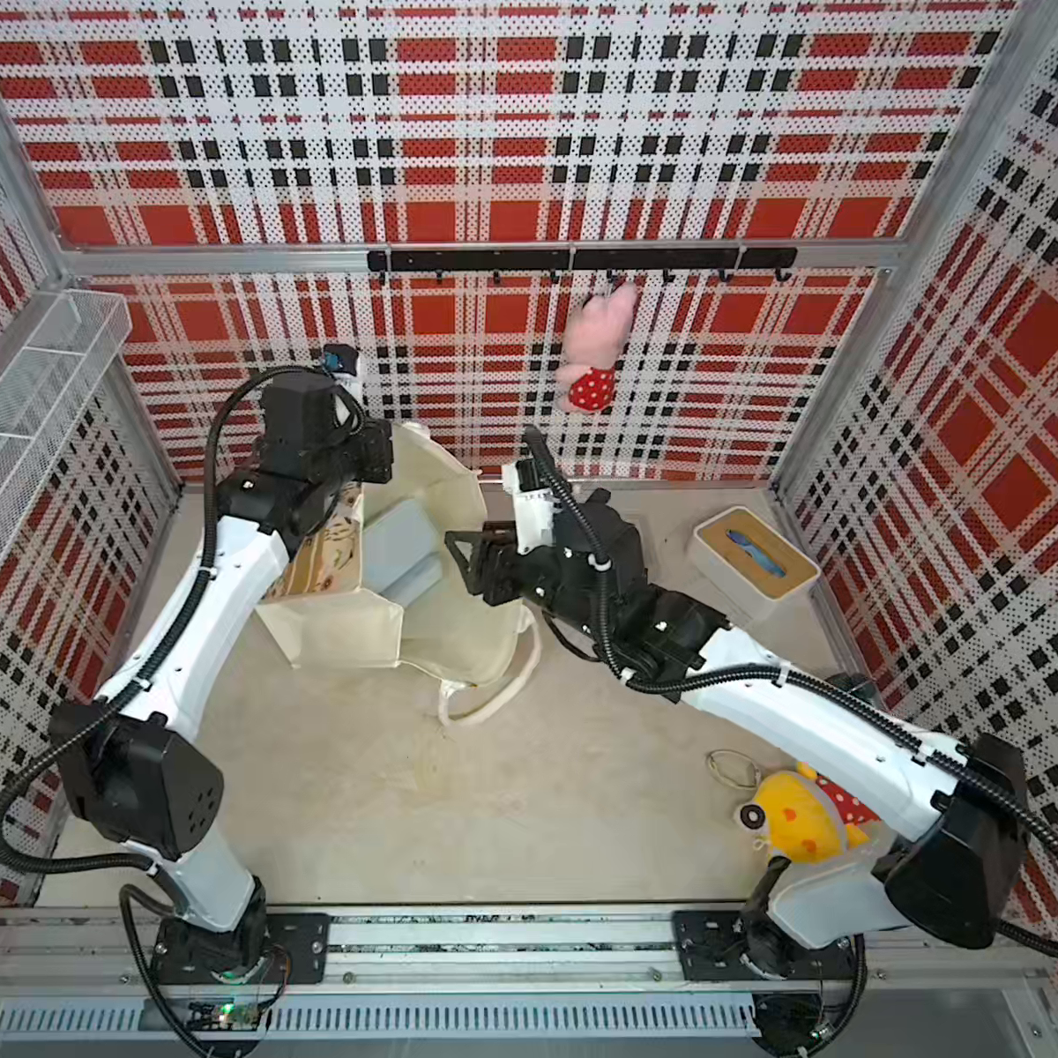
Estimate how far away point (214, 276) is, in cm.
95.4
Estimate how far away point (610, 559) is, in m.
0.518
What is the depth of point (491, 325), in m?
1.034
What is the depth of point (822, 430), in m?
1.137
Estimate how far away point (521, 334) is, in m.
1.053
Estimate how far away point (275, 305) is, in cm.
99.0
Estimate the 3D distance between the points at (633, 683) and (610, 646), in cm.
3.4
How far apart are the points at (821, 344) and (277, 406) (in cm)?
91.9
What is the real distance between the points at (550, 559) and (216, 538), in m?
0.303
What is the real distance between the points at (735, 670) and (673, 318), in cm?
71.0
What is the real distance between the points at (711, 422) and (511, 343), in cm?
41.6
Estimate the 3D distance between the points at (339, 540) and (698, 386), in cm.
70.5
